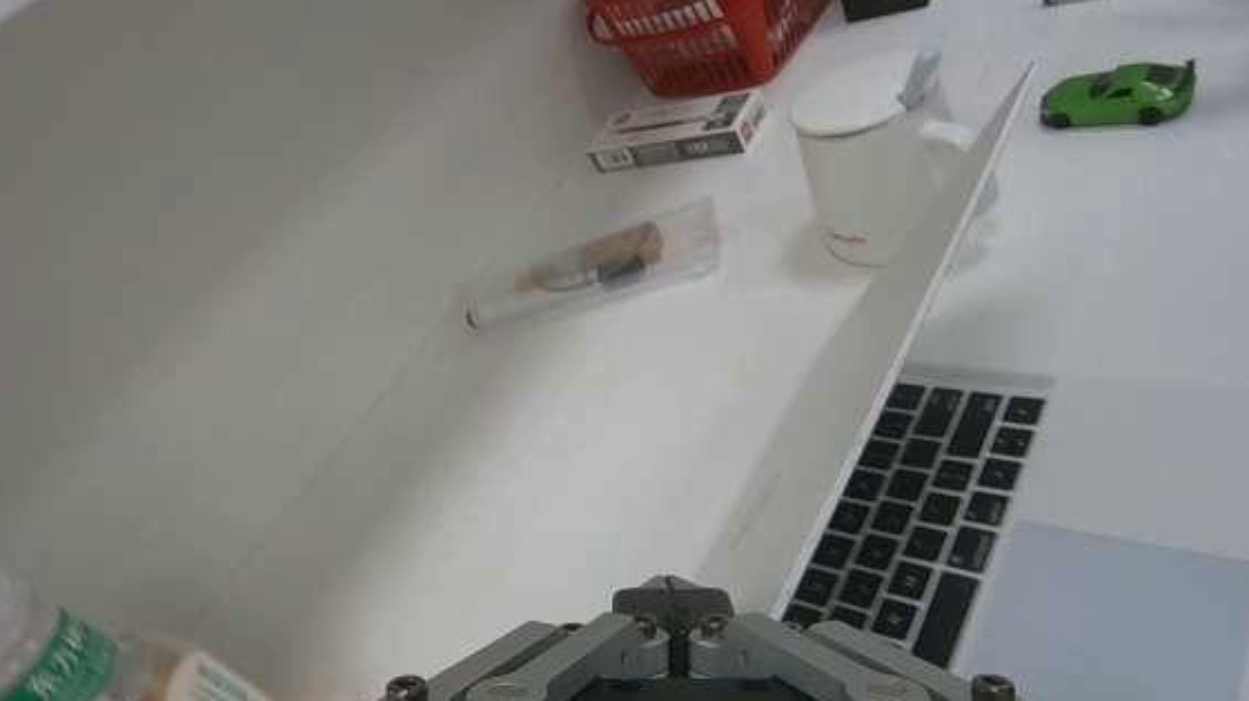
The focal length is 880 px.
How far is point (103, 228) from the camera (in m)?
0.506
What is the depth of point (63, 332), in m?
0.494
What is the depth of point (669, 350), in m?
0.562
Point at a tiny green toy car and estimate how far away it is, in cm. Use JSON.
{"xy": [1147, 94], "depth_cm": 49.7}
